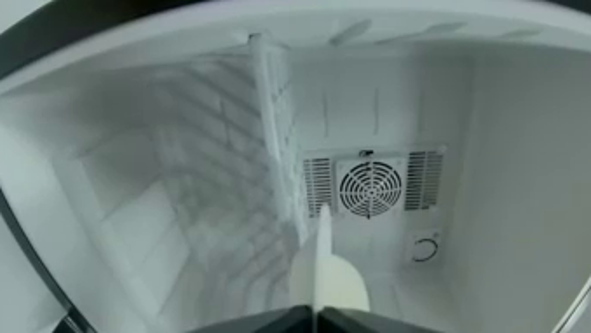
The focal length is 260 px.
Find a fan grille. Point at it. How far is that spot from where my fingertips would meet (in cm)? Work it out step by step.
Where the fingertips would meet: at (334, 298), depth ≈ 11.0 cm
Fan grille: at (370, 187), depth ≈ 32.3 cm
Forward = object depth − fingertip depth = 32.3 − 11.0 = 21.3 cm
Right of the fingertips ≈ 6.0 cm
Down from the fingertips ≈ -4.2 cm
Straight-line distance = √(forward² + right² + down²) = √(21.3² + 6.0² + (-4.2)²) = 22.5 cm
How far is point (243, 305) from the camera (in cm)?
37.1
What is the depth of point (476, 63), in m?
0.259
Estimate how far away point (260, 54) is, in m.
0.113
